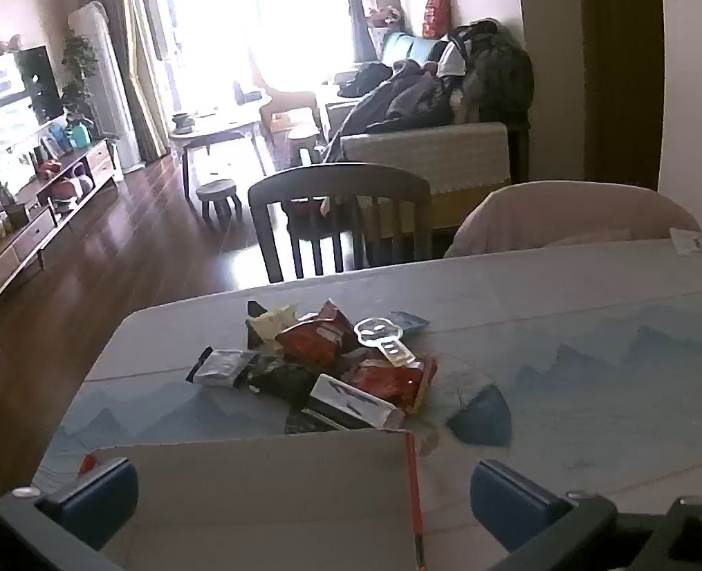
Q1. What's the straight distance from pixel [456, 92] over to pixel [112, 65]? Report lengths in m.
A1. about 3.22 metres

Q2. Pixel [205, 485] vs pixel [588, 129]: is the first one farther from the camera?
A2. no

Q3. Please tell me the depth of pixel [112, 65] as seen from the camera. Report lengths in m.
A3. about 3.83 metres

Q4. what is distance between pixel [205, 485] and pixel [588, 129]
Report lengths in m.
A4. about 2.22 metres

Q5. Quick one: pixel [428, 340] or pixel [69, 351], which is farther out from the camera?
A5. pixel [69, 351]

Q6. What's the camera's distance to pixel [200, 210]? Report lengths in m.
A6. about 3.29 metres

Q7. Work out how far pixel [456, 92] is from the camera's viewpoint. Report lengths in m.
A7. about 2.07 metres

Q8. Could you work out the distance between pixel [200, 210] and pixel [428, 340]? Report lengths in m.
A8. about 2.94 metres

